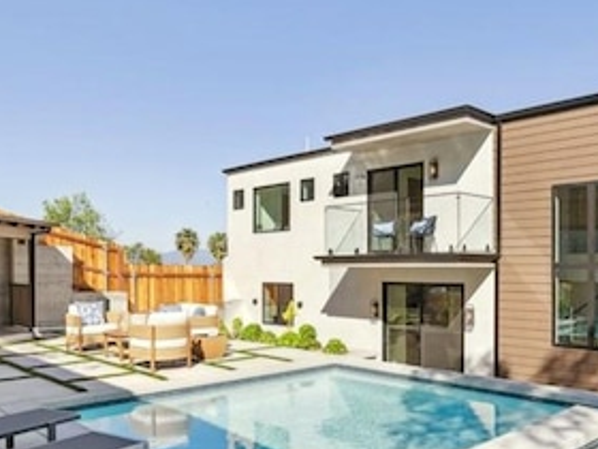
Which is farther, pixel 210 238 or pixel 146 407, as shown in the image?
pixel 210 238

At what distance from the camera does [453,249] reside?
38.0 ft

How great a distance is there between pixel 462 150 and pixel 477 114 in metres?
1.09

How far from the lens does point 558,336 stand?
991 centimetres

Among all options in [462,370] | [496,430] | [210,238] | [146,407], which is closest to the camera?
[496,430]

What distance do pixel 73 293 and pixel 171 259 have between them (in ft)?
113

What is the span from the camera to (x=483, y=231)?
37.2 ft

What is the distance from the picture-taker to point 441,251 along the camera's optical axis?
11836 millimetres

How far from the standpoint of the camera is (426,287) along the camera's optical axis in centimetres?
1269

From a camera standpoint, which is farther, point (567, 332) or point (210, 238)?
point (210, 238)

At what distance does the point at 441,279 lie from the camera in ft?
40.4

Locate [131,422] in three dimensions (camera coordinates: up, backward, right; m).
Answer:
(-2.87, -8.87, -2.33)

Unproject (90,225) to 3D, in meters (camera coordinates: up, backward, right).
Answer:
(-0.33, -51.15, -15.88)

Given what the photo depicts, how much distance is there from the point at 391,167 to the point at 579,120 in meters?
4.76

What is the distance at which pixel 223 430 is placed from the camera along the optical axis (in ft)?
27.5

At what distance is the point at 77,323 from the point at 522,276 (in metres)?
10.3

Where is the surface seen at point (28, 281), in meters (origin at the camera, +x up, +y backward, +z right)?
(-1.74, -18.84, -7.54)

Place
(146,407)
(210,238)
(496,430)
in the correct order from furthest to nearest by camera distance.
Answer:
(210,238) → (146,407) → (496,430)

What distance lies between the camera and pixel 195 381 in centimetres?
1098

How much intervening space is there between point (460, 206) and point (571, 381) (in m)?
4.12

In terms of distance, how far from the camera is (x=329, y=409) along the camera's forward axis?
9.53m

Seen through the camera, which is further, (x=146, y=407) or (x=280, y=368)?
(x=280, y=368)

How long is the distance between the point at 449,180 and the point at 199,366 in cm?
659
